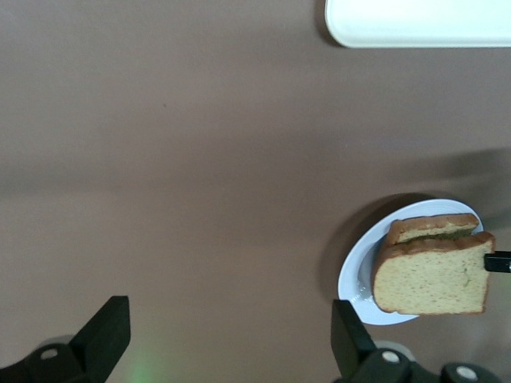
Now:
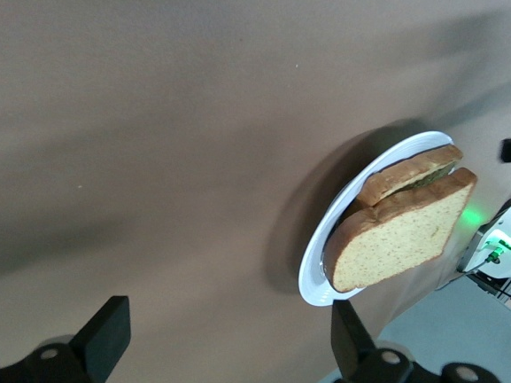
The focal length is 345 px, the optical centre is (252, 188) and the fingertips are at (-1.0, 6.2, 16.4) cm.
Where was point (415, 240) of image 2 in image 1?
[446, 283]
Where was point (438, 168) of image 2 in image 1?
[456, 227]
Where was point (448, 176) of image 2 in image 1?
[470, 236]
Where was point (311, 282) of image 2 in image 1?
[351, 290]
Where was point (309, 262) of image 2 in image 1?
[348, 273]
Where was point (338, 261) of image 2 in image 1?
[376, 277]
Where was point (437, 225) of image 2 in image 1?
[467, 275]
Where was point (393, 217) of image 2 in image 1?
[418, 252]
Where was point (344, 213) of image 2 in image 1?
[377, 246]
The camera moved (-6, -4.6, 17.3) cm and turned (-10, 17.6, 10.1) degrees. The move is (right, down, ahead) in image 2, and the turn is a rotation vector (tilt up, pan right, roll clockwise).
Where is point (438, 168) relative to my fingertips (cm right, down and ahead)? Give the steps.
Match in image 1: (456, 227)
Lens distortion: small
Corrected for the turn = (456, 227) rotated by (10, -17.6, -10.1) degrees = (330, 142)
Shift in x = 330 − 438 = -108 px
Pixels from centre = 330 − 252 = 78 px
Depth = (focal length × move right − pixels from centre × move ahead) ÷ shift = (345 × (-6) − 78 × 17.3) ÷ (-108) = (-2070 − 1349.4) ÷ (-108) = -3419.4 ÷ (-108) = 31.7 cm
Right of the camera ≈ 17.3 cm
Down from the camera ≈ -1.9 cm
Offset = (right, down, depth) − fingertips = (17.3, -1.9, 31.7) − (-1.0, 6.2, 16.4) = (18.3, -8.1, 15.3) cm
Is that point where the fingertips would close? no
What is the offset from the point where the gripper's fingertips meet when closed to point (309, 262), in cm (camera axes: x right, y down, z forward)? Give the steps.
Match in image 1: (348, 273)
Lens distortion: small
Corrected for the turn = (348, 273) rotated by (10, -17.6, -10.1) degrees = (246, 201)
Shift in x = 246 − 309 = -63 px
Pixels from centre = 246 − 252 = -6 px
Depth = (focal length × move right − pixels from centre × move ahead) ÷ shift = (345 × (-6) − (-6) × 17.3) ÷ (-63) = (-2070 − (-103.8)) ÷ (-63) = -1966.2 ÷ (-63) = 31.2 cm
Right of the camera = (x − centre x) × depth ÷ focal length = (309 − 252) × 31.2 ÷ 345 = 5.2 cm
Down from the camera = (y − centre y) × depth ÷ focal length = (262 − 188) × 31.2 ÷ 345 = 6.7 cm
Offset = (right, down, depth) − fingertips = (5.2, 6.7, 31.2) − (-1.0, 6.2, 16.4) = (6.2, 0.5, 14.8) cm
Is that point where the fingertips would close? no
